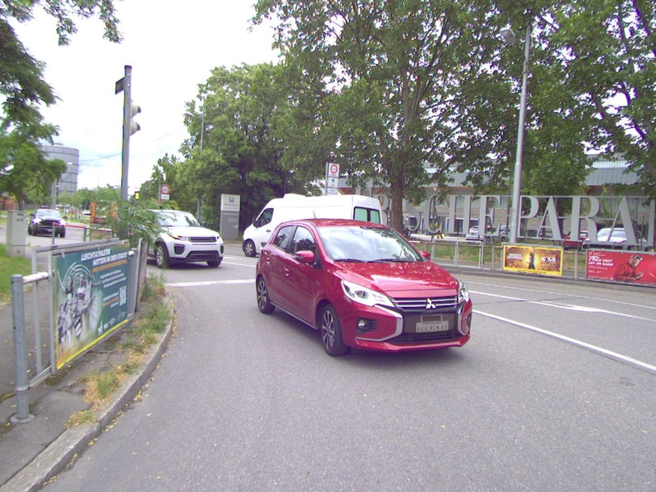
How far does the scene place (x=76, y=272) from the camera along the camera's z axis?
4.18 metres

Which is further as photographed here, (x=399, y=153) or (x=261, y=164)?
(x=261, y=164)

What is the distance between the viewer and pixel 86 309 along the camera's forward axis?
440 cm

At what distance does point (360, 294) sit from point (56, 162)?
60.6 m

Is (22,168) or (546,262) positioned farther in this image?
(22,168)

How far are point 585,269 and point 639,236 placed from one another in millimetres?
5818

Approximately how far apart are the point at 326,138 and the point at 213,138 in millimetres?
14469

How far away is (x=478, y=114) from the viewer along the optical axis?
94.2 feet

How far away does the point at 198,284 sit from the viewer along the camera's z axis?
10800mm

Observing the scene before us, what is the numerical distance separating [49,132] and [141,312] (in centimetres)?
5765

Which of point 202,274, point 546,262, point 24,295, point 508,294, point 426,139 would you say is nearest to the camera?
point 24,295

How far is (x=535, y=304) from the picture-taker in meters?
9.67

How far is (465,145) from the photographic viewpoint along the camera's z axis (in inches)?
1260

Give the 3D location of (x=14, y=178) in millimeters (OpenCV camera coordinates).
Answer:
(-34096, -7061, 52631)

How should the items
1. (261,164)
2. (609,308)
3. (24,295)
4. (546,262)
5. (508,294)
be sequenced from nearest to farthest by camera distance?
(24,295) → (609,308) → (508,294) → (546,262) → (261,164)

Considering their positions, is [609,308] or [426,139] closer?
[609,308]

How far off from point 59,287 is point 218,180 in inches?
1224

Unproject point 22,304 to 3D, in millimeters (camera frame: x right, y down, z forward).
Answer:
(-2078, 386, 3317)

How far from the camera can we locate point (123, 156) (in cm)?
754

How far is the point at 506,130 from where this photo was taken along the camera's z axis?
3077 centimetres

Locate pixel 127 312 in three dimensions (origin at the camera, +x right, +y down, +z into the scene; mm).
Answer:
(-2220, 708, 5531)

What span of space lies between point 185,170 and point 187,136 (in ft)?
20.3

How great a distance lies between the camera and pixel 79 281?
13.9 ft
